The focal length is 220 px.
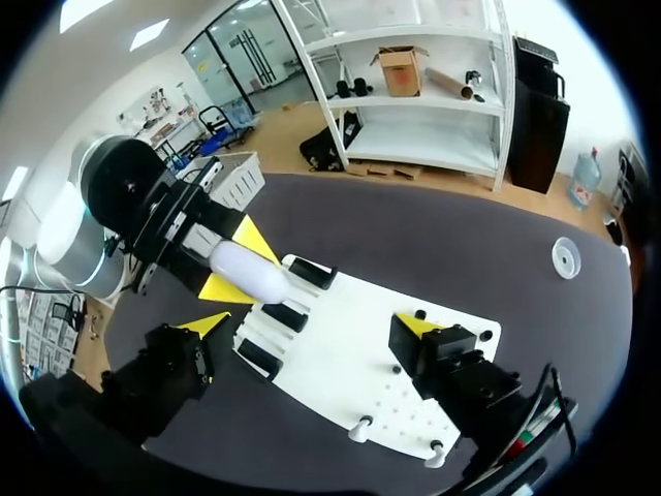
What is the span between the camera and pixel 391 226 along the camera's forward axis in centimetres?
29.2

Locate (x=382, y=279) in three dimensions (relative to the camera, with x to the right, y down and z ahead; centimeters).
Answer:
(7.8, 4.6, 25.2)

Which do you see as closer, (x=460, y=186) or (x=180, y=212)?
(x=180, y=212)

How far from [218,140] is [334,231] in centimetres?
340.0

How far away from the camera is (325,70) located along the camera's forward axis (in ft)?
8.075

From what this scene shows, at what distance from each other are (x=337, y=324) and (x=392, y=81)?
118.7 centimetres

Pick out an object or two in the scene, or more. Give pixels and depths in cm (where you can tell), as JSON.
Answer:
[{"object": "small white disc", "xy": [565, 257]}, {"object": "case", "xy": [250, 277], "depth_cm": 12.1}]

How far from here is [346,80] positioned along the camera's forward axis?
53.32 inches

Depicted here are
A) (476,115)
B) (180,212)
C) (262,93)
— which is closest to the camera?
(180,212)

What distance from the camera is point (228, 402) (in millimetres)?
209

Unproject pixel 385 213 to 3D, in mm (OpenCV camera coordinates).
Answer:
(100, -41, 310)

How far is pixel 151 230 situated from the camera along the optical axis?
0.139m

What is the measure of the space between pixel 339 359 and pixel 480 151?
1.584m

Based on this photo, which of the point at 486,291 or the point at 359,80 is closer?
the point at 486,291

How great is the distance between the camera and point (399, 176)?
140.3cm

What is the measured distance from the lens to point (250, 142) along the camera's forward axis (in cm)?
277.4

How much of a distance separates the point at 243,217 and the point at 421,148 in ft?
4.953

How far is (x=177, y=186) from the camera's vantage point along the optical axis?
15.3cm
